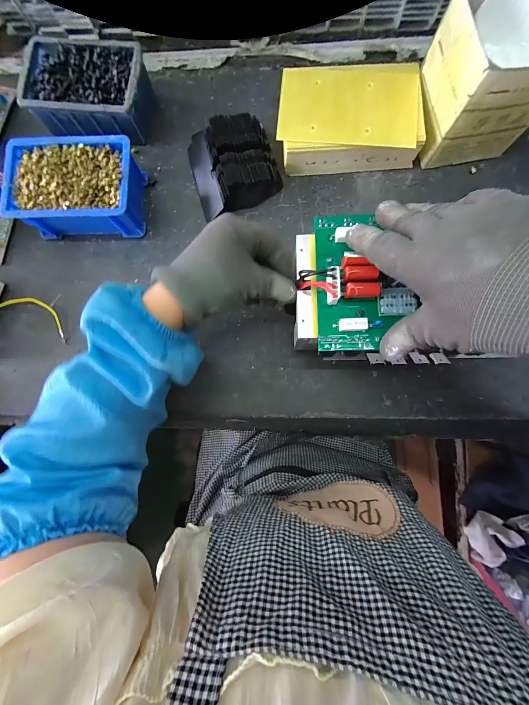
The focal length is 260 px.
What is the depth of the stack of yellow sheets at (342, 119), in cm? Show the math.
Opposite edges: (277, 119), (424, 119)
Physical size ≈ 18.9 cm
Size in the image = 424 - 277 = 147 px
Distance from the camera = focal length × physical size / size in the image = 260 × 18.9 / 147 = 33.4 cm
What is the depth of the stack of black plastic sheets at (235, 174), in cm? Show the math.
Opposite edges: (216, 115), (247, 209)
Physical size ≈ 12.9 cm
Size in the image = √((247 - 216)² + (209 - 115)²) = 99 px
Distance from the camera = focal length × physical size / size in the image = 260 × 12.9 / 99 = 33.9 cm
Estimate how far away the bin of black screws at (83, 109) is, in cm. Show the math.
Opposite edges: (16, 94), (154, 95)
Physical size ≈ 18.3 cm
Size in the image = √((154 - 16)² + (95 - 94)²) = 138 px
Distance from the camera = focal length × physical size / size in the image = 260 × 18.3 / 138 = 34.5 cm
